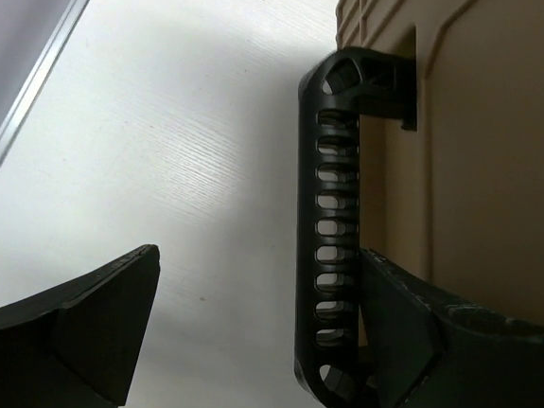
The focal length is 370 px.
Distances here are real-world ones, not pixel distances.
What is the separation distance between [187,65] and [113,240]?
216 mm

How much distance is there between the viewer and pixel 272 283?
1.429 ft

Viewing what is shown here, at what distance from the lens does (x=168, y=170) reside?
41.8 centimetres

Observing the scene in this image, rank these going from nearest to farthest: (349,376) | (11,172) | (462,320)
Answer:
(462,320) → (349,376) → (11,172)

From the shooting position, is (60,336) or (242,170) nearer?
(60,336)

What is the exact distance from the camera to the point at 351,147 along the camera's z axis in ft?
0.476

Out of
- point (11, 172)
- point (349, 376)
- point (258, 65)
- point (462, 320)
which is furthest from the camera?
point (258, 65)

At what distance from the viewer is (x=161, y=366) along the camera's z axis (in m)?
0.403

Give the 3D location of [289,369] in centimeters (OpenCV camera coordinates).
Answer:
(2.1, 19.6, 43.4)

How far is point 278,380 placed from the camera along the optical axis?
0.430m

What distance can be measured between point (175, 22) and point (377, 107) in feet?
1.202

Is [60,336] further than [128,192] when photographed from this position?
No

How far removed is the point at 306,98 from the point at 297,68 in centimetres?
34.2

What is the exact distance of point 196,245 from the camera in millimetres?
419

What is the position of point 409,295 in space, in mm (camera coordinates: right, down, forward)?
(34, 23, 92)

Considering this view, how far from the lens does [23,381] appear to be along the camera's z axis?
68 millimetres

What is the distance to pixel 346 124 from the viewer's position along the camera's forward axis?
0.472 ft

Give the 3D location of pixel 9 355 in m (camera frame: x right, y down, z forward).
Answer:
(-0.047, 0.027, 0.064)

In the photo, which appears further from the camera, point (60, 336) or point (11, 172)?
point (11, 172)

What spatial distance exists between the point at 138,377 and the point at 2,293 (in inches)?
6.55

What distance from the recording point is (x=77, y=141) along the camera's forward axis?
0.400 m

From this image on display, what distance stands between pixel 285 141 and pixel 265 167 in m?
0.040

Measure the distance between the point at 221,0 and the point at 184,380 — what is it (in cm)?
44.2
